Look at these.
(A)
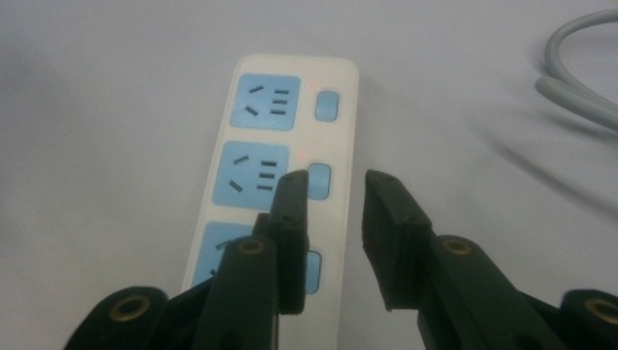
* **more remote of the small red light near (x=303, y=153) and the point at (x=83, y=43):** the point at (x=83, y=43)
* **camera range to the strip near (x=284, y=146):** 6.4 inches
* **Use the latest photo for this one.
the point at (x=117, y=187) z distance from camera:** 7.5 inches
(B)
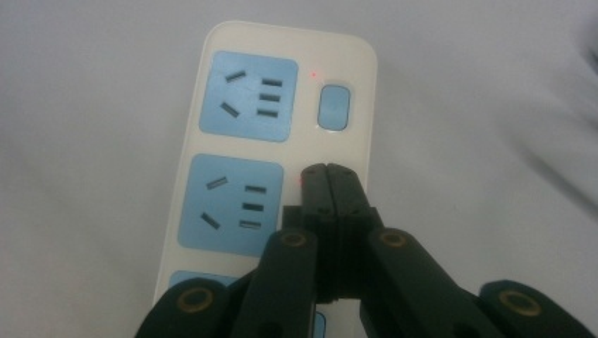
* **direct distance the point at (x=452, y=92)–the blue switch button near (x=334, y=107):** 2.9 inches
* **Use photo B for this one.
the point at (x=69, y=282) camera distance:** 5.3 inches
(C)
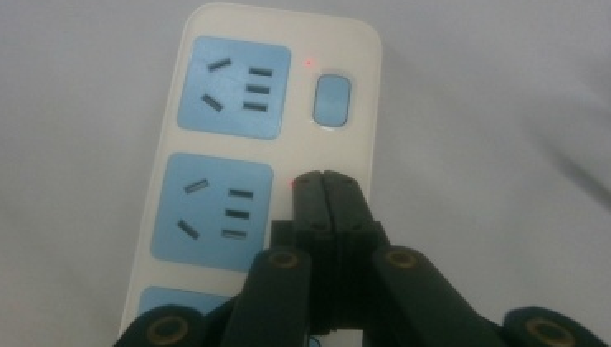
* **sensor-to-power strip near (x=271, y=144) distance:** 4.7 inches
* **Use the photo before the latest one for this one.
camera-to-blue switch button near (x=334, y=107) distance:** 4.7 inches
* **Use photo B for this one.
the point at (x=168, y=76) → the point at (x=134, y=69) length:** 0.7 inches
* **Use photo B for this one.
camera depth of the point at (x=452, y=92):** 6.0 inches
